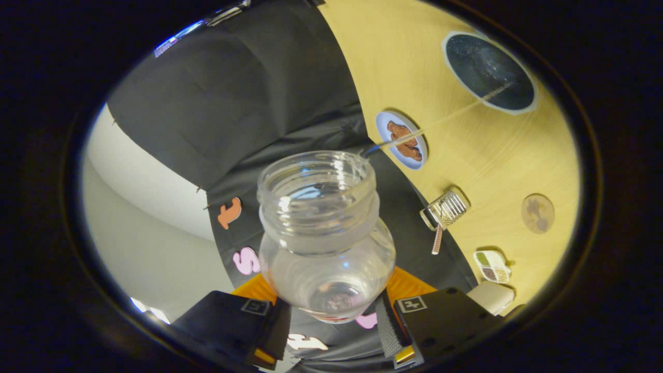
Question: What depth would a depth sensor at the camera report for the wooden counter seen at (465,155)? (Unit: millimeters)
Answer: 243 mm

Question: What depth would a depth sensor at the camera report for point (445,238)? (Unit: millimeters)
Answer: 578 mm

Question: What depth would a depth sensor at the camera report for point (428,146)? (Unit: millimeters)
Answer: 349 mm

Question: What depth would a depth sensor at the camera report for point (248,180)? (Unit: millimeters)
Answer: 1061 mm

